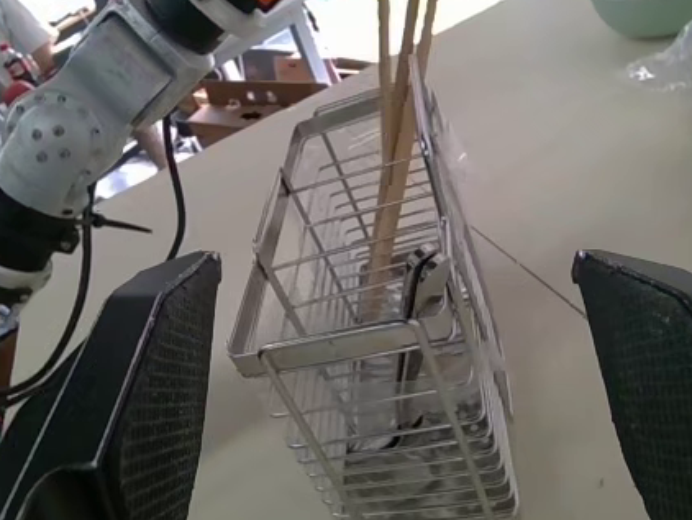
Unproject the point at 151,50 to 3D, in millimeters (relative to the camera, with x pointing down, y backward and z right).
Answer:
(-100, -298, -92)

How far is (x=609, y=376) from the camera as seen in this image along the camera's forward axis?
96mm

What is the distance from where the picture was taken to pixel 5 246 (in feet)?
1.059

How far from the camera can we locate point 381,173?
0.364 meters

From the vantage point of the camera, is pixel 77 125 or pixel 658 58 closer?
pixel 77 125

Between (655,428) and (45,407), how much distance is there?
0.071 meters

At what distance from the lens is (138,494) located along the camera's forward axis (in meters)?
0.063

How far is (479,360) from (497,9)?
71.5 cm

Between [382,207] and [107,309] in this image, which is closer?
[107,309]

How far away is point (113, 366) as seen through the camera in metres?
0.065

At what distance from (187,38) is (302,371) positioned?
0.551 ft

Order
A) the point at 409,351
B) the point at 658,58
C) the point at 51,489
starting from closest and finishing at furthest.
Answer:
the point at 51,489, the point at 409,351, the point at 658,58

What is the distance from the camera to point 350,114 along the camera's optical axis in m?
0.360

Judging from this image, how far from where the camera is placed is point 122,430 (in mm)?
60

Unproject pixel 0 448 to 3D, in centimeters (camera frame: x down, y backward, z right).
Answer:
(1.8, -5.9, -3.2)

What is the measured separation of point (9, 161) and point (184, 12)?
11.5cm

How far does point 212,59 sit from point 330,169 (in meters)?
0.100

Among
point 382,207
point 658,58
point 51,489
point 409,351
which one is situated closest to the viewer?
point 51,489

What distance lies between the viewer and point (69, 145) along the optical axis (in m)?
0.306

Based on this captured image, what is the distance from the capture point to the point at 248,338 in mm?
248

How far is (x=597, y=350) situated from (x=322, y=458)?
184 millimetres

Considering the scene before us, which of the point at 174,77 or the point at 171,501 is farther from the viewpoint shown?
the point at 174,77

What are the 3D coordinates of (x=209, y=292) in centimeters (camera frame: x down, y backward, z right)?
(0.5, -9.4, -2.0)
